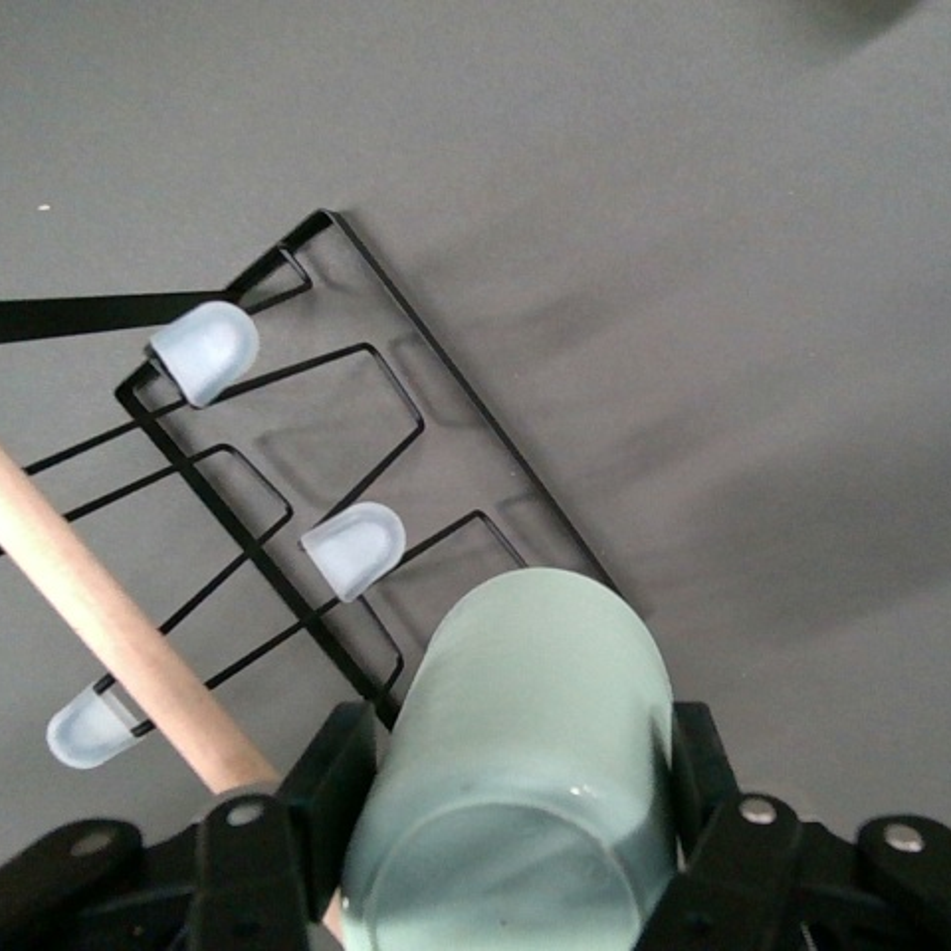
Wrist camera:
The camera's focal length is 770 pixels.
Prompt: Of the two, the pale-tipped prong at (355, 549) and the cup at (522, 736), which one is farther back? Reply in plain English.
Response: The pale-tipped prong, it's more distant.

